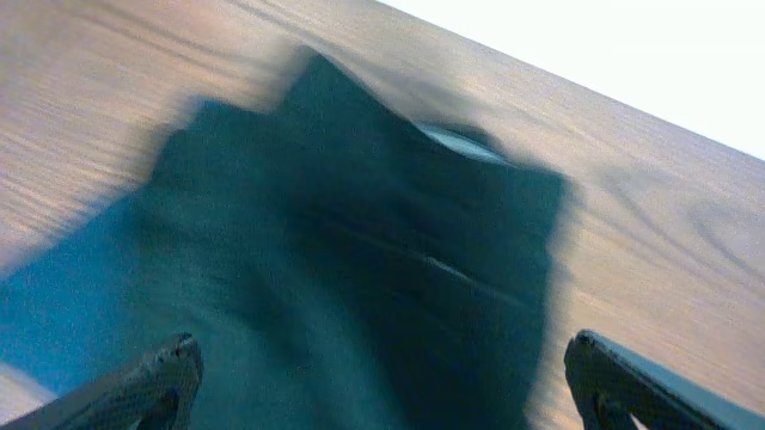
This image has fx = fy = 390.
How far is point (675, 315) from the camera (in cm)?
32.4
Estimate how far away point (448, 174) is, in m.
0.276
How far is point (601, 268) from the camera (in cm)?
33.0
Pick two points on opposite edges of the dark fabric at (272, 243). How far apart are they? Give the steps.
Real span ≈ 34.7 cm
Endpoints: (62, 243), (545, 243)
Span in pixels = 545 − 62 = 483 px
